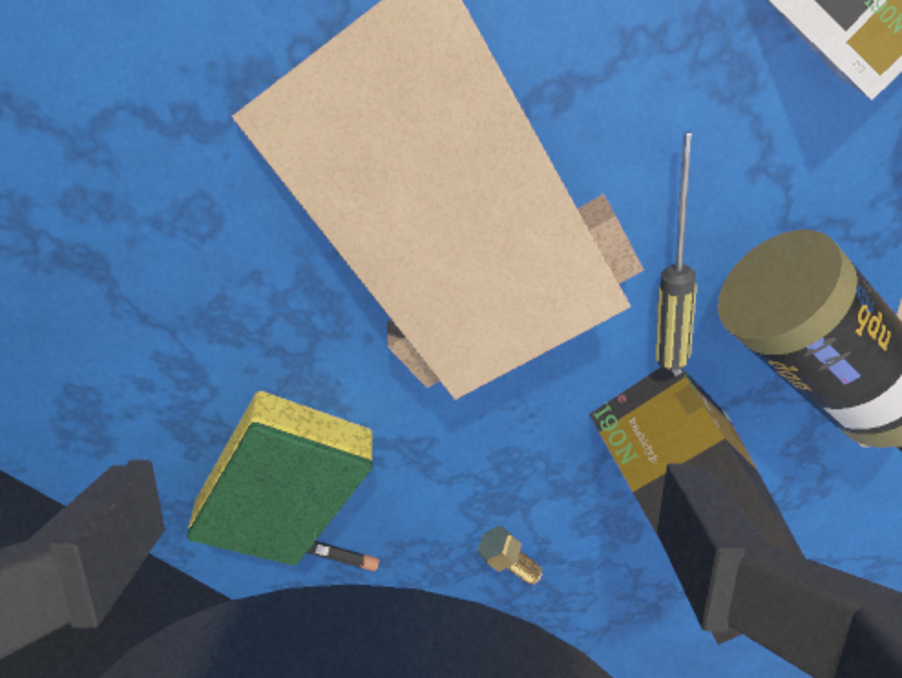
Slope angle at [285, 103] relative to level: 10 deg
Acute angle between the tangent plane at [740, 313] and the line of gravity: 0 deg
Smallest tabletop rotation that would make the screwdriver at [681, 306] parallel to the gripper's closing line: 80 deg
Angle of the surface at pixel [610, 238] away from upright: 90 deg
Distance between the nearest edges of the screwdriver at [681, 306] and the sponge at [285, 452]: 0.164 meters
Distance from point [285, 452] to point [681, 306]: 0.215 meters
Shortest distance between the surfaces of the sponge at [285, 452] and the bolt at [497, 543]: 0.113 meters
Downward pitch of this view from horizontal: 51 deg
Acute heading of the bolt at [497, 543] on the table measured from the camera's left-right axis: 54 deg
